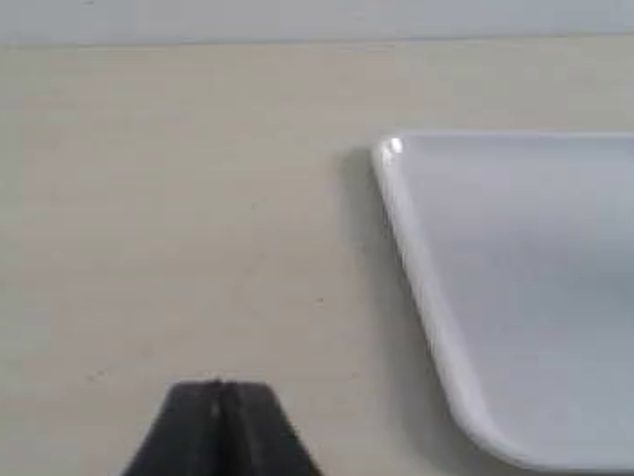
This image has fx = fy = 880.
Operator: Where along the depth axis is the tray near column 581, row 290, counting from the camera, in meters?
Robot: 0.455 meters
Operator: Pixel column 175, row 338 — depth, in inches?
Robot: 15.7 inches
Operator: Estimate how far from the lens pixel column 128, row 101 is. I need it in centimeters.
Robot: 59.0 centimeters
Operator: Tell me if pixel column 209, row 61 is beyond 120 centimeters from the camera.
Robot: no
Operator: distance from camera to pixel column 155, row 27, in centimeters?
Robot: 66.0 centimeters
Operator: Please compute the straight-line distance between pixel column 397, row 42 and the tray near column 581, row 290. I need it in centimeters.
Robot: 31.7 centimeters
